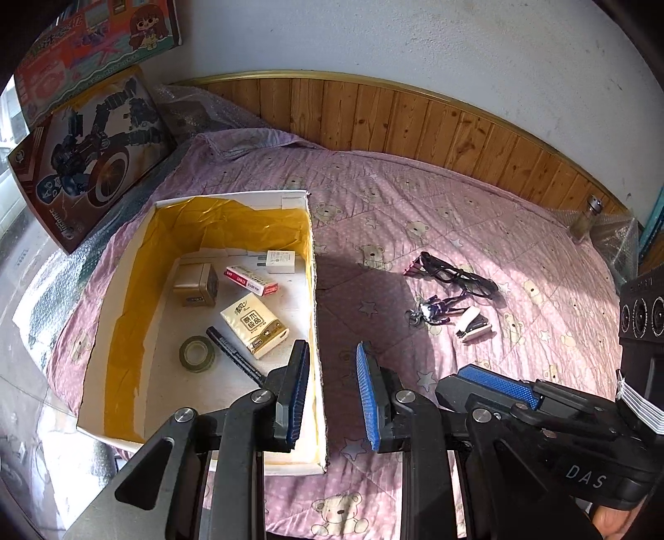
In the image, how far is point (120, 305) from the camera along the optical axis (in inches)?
8.77

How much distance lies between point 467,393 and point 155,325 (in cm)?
37.2

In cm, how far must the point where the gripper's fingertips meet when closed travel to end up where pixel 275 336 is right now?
18.4

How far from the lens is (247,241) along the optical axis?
0.377m

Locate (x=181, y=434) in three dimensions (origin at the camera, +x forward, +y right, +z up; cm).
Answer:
(5.6, -4.5, -4.6)

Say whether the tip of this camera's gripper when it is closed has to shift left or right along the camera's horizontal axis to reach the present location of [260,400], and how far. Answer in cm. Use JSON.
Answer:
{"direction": "left", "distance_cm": 2.3}

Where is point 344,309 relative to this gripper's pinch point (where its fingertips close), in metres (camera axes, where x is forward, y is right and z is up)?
(0.227, 0.018, -0.004)

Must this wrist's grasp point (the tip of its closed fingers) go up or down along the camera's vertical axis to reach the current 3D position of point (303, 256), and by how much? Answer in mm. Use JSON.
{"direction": "up", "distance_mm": 74}

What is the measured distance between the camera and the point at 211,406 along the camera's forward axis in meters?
0.256

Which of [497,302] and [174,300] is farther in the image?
[497,302]

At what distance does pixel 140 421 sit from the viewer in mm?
217

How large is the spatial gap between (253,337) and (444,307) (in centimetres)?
27.9

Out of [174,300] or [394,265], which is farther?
[394,265]

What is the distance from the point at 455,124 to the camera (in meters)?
0.537

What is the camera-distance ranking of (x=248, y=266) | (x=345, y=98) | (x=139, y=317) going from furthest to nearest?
(x=345, y=98), (x=248, y=266), (x=139, y=317)

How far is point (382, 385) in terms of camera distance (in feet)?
0.279

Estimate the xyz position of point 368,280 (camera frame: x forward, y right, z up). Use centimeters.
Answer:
(39.4, 5.7, 0.2)

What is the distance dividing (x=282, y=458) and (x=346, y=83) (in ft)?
2.531

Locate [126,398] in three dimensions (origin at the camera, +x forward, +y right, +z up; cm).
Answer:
(20.3, -24.1, -13.6)

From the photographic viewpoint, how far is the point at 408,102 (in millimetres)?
526

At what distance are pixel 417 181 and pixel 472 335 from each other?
17.32 inches

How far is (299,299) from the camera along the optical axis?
0.360 metres

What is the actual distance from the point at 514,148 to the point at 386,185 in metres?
0.430

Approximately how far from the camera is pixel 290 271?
0.382m

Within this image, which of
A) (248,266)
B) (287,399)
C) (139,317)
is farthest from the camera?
(248,266)

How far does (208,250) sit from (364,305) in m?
0.259

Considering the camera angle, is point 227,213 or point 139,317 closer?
point 139,317
